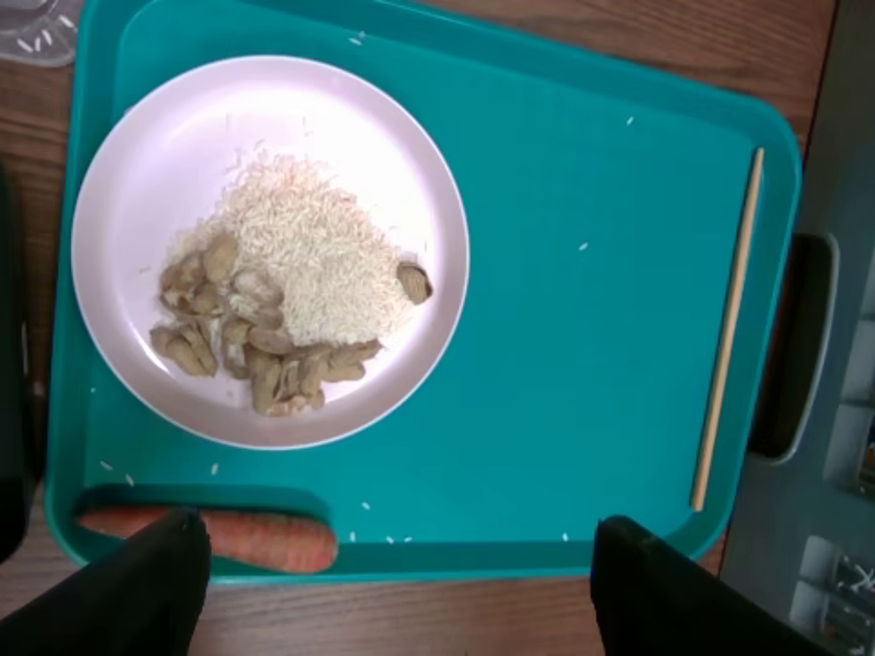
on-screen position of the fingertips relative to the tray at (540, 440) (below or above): below
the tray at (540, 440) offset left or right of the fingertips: right by 8.4 cm
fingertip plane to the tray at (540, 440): 22.4 cm
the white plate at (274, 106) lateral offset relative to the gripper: left by 6.1 cm
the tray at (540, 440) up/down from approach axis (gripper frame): down by 14.7 cm
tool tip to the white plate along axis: 22.9 cm
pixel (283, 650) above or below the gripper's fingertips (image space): below
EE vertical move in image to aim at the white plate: up
